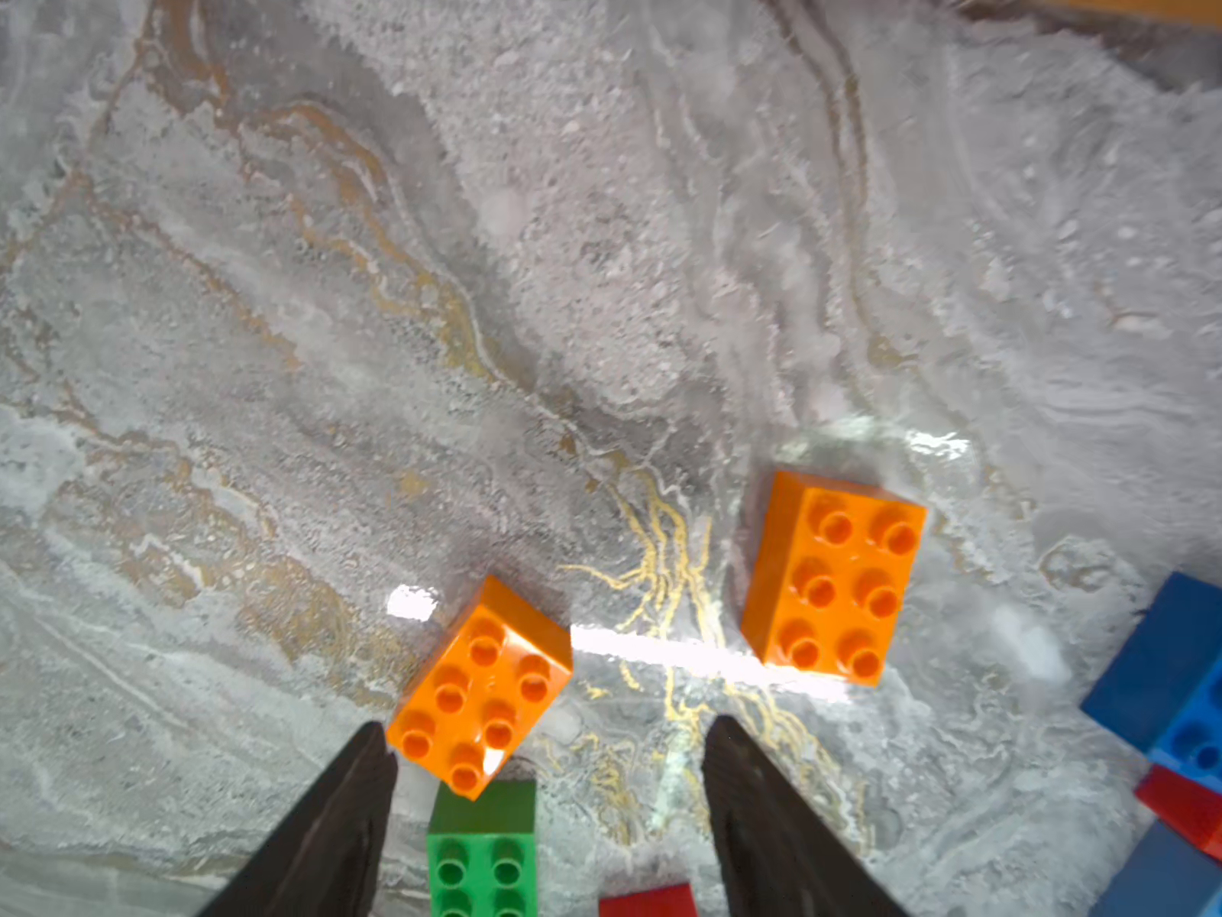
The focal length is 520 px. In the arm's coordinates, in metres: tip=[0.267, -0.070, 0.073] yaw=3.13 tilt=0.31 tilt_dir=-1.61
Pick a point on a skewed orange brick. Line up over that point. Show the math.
Skewed orange brick: at (480, 688)
Spot straight below the gripper: (549, 595)
Gap right in the picture ≈ -0.020 m
Gap up in the picture ≈ -0.017 m
Picture right, in the arm's axes = (cos(yaw), sin(yaw)) = (cos(3.13), sin(3.13)) = (-1.000, 0.012)
Picture up, in the arm's axes = (-sin(yaw), cos(yaw)) = (-0.012, -1.000)
Move = gap right × picture right + gap up × picture up = -0.020 × (-1.000, 0.012) + (-0.017) × (-0.012, -1.000) = (0.020, 0.017) m
New position = tip + move = (0.267, -0.070) + (0.020, 0.017) = (0.287, -0.053) m
Length of the move = √(0.020² + 0.017²) = 0.026 m
Lined up before the move (within 0.02 m)? 0.026 ≥ 0.02, so no
